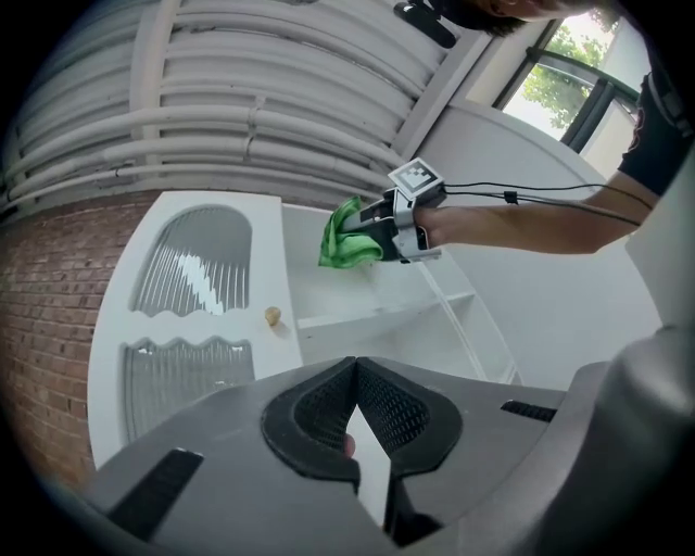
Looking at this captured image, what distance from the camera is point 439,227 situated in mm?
229

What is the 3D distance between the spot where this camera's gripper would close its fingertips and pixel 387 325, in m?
0.334

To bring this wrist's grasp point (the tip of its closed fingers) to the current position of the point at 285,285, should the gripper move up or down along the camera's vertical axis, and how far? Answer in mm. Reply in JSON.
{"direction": "up", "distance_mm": 41}

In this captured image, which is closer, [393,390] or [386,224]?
[393,390]

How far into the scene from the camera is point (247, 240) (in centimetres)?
26.4

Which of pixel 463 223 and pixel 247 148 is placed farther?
pixel 247 148

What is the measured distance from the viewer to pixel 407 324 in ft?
1.708

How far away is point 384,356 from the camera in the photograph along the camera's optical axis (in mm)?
518

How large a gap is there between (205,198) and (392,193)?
0.394m

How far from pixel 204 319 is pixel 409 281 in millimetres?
527

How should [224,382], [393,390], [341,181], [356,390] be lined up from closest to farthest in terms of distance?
[393,390] < [356,390] < [224,382] < [341,181]

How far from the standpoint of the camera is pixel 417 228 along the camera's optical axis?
24.3cm

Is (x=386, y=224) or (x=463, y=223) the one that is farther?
(x=386, y=224)

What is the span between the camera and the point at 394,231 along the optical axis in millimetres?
257

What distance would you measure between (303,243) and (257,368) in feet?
1.378

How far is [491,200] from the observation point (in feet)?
2.453

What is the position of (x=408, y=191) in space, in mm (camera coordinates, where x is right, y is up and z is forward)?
(88, 128, 222)

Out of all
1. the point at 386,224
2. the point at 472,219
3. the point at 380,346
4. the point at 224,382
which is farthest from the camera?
the point at 380,346

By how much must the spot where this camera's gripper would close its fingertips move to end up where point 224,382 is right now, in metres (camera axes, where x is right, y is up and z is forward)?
(-0.148, -0.064, 0.027)

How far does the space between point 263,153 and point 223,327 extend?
0.937 m

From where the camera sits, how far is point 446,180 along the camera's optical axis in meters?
0.972

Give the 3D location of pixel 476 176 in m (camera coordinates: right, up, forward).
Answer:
(0.802, 0.642, 0.795)

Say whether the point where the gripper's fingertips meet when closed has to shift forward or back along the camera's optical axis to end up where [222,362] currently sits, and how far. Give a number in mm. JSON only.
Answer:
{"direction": "forward", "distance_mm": 38}

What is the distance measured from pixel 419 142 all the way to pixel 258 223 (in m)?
1.437

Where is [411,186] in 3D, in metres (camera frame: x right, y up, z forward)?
(0.092, 0.138, 0.222)

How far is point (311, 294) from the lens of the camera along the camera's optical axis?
0.550 metres

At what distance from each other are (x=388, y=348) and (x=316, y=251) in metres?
0.426
